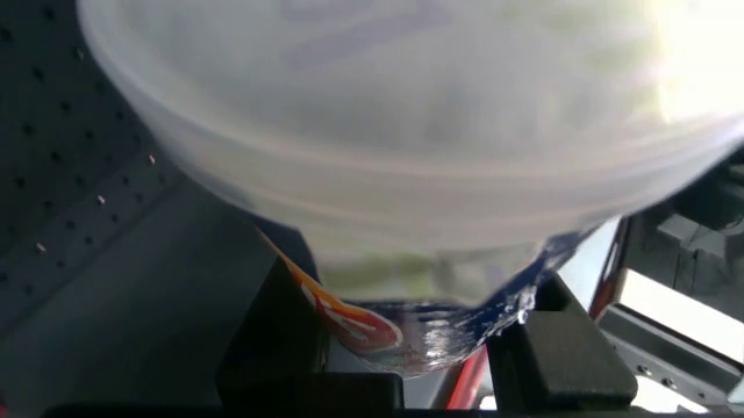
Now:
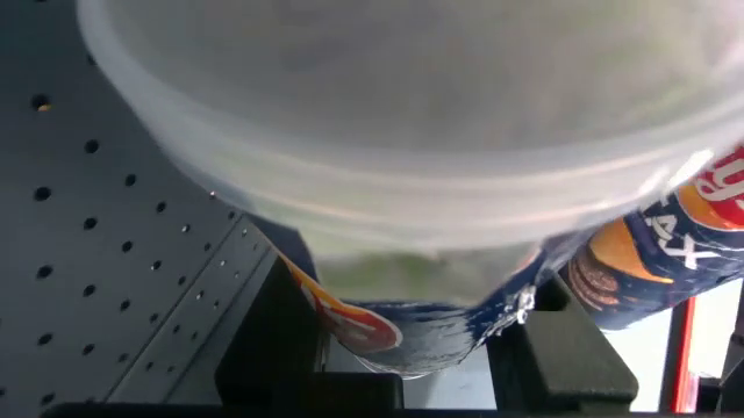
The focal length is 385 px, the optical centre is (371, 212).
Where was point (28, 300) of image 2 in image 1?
out of view
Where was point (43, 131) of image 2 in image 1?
out of view
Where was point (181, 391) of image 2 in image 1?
[66, 285]
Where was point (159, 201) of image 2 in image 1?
[62, 97]
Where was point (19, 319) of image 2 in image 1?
out of view
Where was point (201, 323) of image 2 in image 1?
[95, 227]
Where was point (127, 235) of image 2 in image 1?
[26, 115]
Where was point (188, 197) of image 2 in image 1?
[91, 104]
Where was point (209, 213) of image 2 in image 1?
[111, 125]
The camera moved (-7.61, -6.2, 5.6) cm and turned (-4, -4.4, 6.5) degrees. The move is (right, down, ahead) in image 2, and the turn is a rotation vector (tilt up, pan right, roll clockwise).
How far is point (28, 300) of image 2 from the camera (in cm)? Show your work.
In image 1: out of view, so can't triangulate
Depth by eye ≈ 15.4 cm
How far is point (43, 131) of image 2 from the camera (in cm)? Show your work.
In image 1: out of view, so can't triangulate
Depth by eye ≈ 13.7 cm
